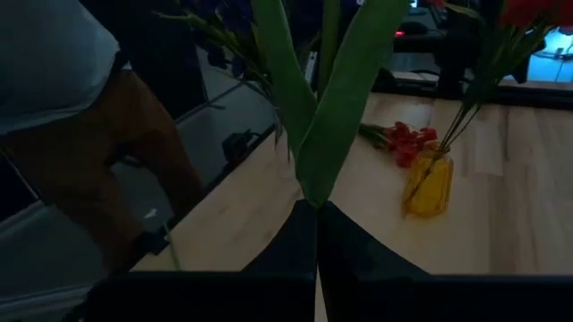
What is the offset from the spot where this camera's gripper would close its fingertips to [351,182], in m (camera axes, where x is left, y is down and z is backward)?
(-0.102, 0.018, -0.414)

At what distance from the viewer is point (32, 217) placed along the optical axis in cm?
198.1

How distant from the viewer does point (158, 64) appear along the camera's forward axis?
241.8cm

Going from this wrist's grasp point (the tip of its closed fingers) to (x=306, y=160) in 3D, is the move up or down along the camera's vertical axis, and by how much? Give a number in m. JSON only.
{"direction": "up", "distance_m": 0.019}

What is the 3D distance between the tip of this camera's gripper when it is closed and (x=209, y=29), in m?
0.34

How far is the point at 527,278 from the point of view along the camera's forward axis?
0.04 meters

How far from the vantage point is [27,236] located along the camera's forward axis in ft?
6.01

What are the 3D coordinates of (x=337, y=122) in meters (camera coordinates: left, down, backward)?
(-0.017, -0.014, -0.103)

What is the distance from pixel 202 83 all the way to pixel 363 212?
2.76m

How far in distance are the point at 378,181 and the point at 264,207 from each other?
0.21 m

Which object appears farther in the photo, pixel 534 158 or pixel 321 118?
pixel 534 158

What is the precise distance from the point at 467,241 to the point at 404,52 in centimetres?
88.8

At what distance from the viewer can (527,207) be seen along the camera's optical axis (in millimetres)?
436

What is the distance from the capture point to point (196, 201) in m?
0.53

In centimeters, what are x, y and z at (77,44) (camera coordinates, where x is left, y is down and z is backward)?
(45.7, -25.6, -62.2)

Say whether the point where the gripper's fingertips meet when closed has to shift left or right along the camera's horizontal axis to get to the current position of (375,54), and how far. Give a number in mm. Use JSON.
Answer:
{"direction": "right", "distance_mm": 18}

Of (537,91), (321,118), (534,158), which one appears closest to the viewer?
(321,118)

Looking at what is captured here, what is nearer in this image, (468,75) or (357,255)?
(357,255)

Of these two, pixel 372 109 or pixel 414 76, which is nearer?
pixel 372 109

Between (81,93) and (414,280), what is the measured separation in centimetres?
80.3

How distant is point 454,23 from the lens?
684 mm

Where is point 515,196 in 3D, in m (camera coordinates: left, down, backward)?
(-0.361, 0.054, -0.458)

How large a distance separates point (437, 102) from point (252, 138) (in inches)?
19.09

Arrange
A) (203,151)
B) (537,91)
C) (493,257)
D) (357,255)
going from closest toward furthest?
1. (357,255)
2. (493,257)
3. (537,91)
4. (203,151)

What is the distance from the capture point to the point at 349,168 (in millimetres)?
558

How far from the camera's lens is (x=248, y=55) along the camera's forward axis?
37.8 cm

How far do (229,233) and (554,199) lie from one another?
505mm
